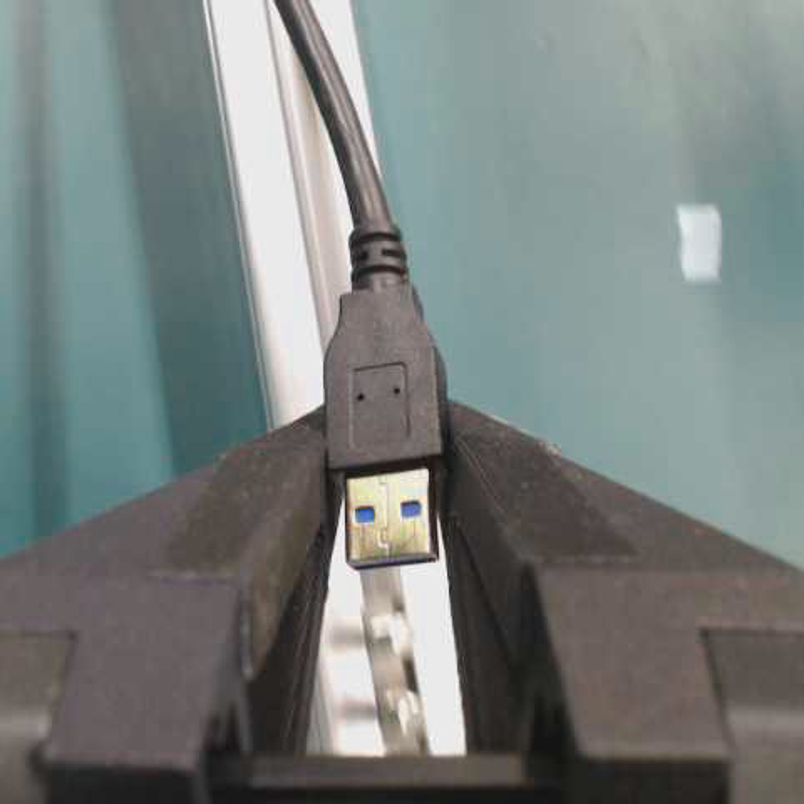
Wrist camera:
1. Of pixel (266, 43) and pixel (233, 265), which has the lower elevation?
Pixel (233, 265).
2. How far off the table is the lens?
23.3 centimetres.
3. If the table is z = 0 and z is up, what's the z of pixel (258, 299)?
2.3 centimetres.
